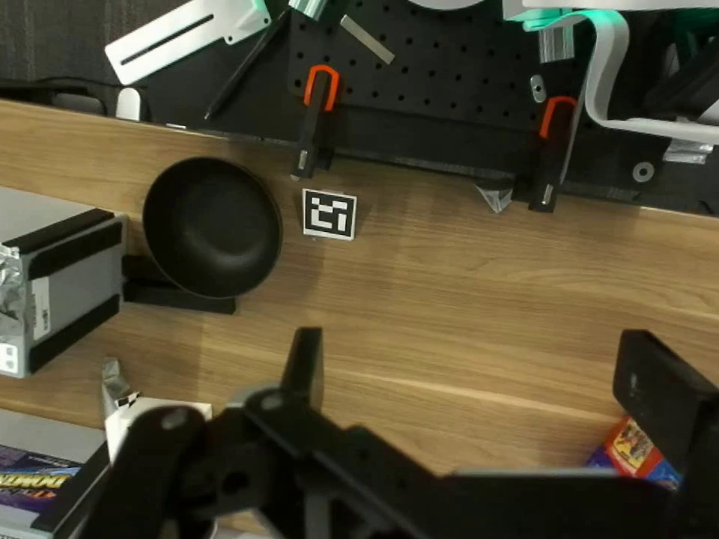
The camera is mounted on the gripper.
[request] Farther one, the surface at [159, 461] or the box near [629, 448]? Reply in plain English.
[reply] From the camera's viewpoint, the farther of the surface at [159, 461] and the box near [629, 448] is the box near [629, 448].
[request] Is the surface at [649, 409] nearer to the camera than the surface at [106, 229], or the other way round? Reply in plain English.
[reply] Comparing the surface at [106, 229] with the surface at [649, 409], the nearer to the camera is the surface at [649, 409].
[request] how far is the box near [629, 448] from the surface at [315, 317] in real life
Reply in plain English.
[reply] The distance of the surface at [315, 317] from the box near [629, 448] is about 43.9 cm.
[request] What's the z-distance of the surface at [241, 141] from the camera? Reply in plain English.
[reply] Seen from the camera, the surface at [241, 141] lies at a depth of 67.8 cm.
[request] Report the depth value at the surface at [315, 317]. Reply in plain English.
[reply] In this image, the depth of the surface at [315, 317] is roughly 75.1 cm.
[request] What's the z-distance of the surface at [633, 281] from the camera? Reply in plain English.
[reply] From the viewpoint of this photo, the surface at [633, 281] is 67.5 cm away.
